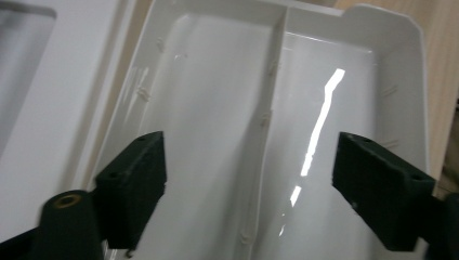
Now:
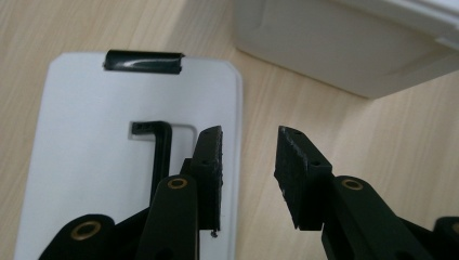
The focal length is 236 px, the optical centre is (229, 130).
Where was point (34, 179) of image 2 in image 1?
out of view
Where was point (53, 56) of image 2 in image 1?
out of view
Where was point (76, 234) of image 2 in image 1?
on the gripper
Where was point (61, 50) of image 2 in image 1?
out of view
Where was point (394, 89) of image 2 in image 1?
out of view
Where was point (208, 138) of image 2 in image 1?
on the gripper
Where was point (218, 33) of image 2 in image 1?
out of view
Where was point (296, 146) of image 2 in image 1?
on the gripper
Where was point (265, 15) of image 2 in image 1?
out of view
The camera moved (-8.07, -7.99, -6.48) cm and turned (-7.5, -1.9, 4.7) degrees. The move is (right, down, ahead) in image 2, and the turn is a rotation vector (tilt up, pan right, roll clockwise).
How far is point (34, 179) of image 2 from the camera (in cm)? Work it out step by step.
Match in image 1: out of view, so can't triangulate
Estimated depth ≈ 19.9 cm
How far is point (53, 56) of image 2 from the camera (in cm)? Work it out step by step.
Match in image 1: out of view, so can't triangulate
Estimated depth ≈ 24.3 cm
